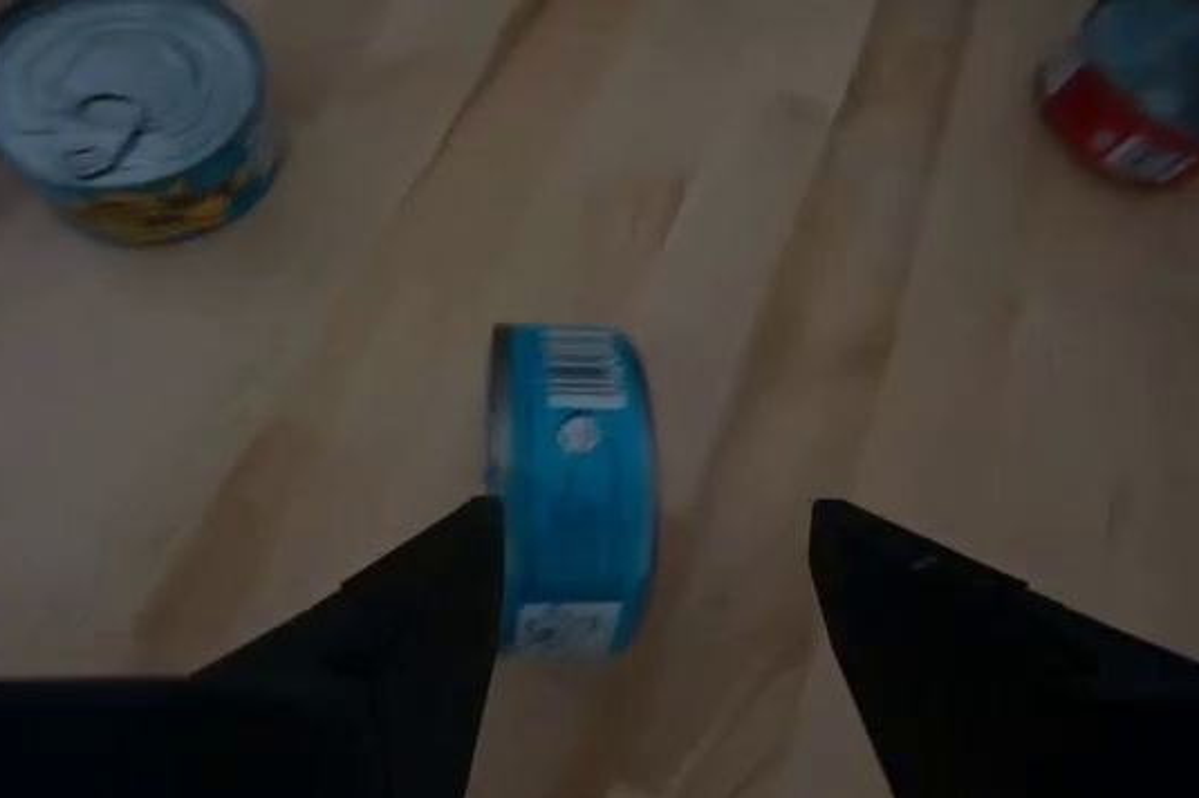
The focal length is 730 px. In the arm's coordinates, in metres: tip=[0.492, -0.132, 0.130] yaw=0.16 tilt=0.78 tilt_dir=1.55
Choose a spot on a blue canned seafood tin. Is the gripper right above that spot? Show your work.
Blue canned seafood tin: at (574, 483)
Going straight down, the gripper lands at: (609, 592)
Gap right in the image ≈ -0.009 m
Gap up in the image ≈ 0.020 m
Image right, in the arm's axes = (cos(yaw), sin(yaw)) = (cos(0.16), sin(0.16)) = (0.987, 0.159)
Image up, in the arm's axes = (-sin(yaw), cos(yaw)) = (-0.159, 0.987)
Move = gap right · image right + gap up · image up = -0.009 · (0.987, 0.159) + 0.020 · (-0.159, 0.987) = (-0.012, 0.018) m
New position = tip + move = (0.492, -0.132) + (-0.012, 0.018) = (0.480, -0.114) m
Length of the move = √((-0.012)² + 0.018²) = 0.022 m
Lined up (within 0.02 m)? 0.022 ≥ 0.02, so no
